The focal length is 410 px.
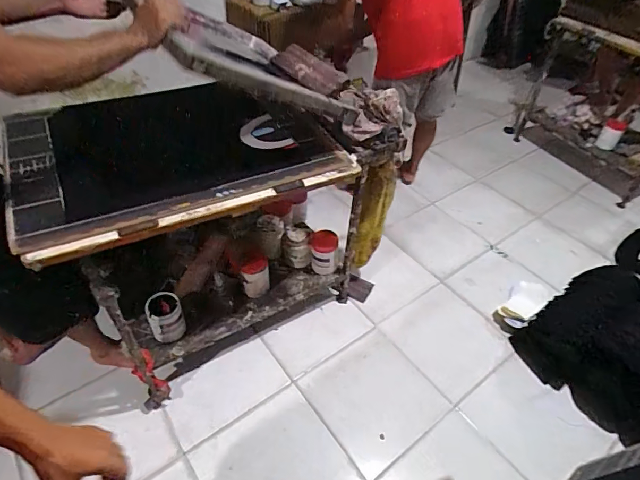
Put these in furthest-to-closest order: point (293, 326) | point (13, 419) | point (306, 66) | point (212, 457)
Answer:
point (293, 326), point (212, 457), point (306, 66), point (13, 419)

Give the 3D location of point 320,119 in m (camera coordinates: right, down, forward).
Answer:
(0.000, -0.335, 1.144)

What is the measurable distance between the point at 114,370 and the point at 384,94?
1.33 m

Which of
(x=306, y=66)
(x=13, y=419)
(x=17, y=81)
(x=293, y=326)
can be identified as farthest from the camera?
(x=293, y=326)

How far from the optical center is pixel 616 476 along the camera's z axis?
1.05 meters

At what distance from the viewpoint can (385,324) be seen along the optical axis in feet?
5.49

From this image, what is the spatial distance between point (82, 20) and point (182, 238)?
800 millimetres

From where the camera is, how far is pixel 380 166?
4.403 feet

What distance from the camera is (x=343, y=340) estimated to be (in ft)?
5.18

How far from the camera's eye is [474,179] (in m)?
2.50

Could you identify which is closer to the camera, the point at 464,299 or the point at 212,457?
the point at 212,457

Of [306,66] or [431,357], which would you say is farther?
[431,357]

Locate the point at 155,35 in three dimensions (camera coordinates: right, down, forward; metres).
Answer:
(-0.343, -0.428, 0.859)

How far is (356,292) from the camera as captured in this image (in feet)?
5.83

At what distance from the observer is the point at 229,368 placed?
1.49m

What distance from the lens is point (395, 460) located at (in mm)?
1288

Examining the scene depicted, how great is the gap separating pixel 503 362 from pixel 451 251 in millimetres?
619

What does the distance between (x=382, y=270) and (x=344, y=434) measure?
2.483 feet

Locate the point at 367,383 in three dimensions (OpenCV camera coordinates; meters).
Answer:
(0.169, 0.512, 1.468)

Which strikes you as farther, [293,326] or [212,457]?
[293,326]

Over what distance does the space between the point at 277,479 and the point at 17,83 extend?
3.933 feet

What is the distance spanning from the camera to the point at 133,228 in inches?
35.95

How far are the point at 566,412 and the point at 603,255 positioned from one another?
1.09m
